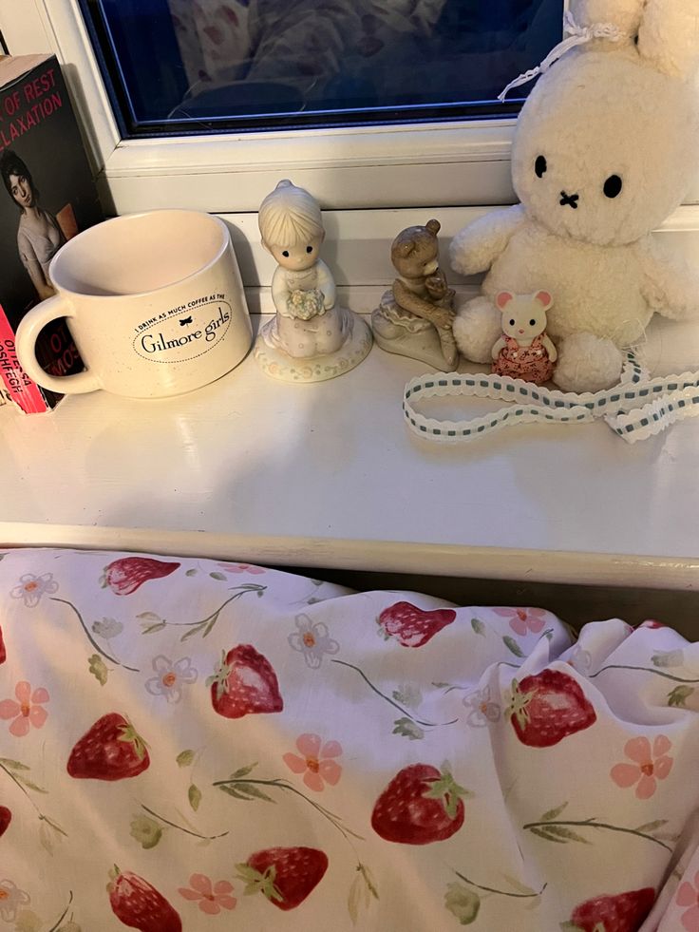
The longest measurement of the small mouse figurine at pixel (524, 337) is around two inches.
The physical length of the porcelain figurine of child at pixel (304, 295) comes to roughly five inches.
Side to side, the width of the small mouse figurine at pixel (524, 337) is about one inch.
